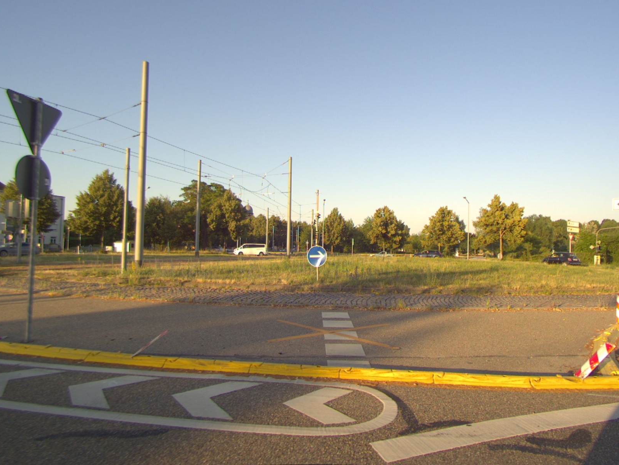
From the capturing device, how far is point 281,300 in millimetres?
8248

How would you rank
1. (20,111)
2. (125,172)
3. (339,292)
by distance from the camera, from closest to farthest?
(20,111) < (339,292) < (125,172)

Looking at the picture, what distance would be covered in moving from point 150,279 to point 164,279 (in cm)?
43

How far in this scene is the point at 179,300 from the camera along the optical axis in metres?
8.41

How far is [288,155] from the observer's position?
33.5m

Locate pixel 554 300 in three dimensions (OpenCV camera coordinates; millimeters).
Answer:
(5725, 1532, 8829)

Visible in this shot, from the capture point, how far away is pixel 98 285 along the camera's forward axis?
9882mm

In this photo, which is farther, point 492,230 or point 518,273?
point 492,230

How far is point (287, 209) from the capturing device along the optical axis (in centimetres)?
3309

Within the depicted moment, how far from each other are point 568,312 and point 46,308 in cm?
1034

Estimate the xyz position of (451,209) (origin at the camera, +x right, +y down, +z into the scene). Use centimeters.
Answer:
(2801, -436, 7484)

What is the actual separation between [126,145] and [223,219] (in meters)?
57.3

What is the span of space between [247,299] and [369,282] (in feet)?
12.1

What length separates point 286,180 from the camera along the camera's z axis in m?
33.2

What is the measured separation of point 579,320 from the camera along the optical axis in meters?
6.99

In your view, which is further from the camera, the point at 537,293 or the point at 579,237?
the point at 579,237

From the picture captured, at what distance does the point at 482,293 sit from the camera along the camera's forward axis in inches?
371

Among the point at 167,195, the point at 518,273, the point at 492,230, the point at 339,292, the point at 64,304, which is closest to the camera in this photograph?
the point at 64,304

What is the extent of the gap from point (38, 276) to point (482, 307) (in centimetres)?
1286

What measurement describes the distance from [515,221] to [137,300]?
62298 millimetres

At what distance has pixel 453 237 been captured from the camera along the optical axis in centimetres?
6621

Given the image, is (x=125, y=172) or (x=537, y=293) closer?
(x=537, y=293)

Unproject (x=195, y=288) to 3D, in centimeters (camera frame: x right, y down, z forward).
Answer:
(-289, 135, 966)
